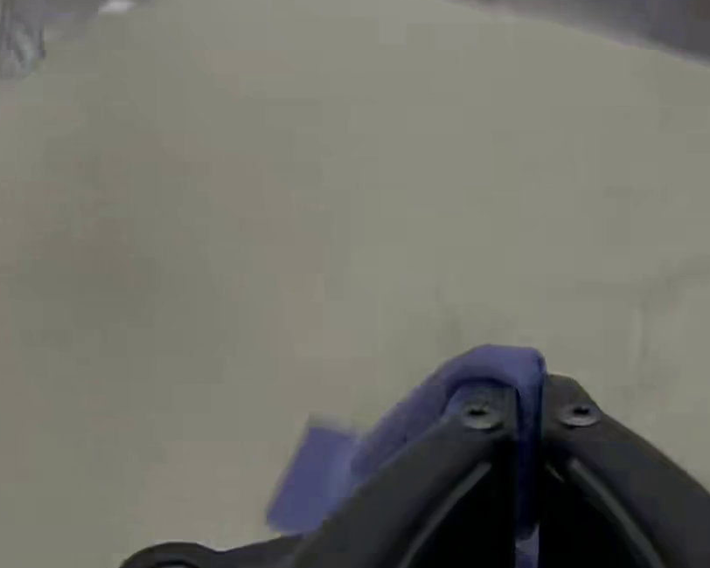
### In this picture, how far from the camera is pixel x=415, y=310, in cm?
The camera is 44.5 centimetres from pixel x=415, y=310.

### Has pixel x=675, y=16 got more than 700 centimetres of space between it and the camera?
No.

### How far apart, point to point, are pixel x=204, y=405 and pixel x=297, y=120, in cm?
About 41.2 centimetres, straight-line.

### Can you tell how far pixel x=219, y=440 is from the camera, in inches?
Roughly 14.5 inches.

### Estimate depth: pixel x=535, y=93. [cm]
About 72.3 centimetres from the camera.

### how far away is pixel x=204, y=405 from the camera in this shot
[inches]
Roughly 15.2 inches.

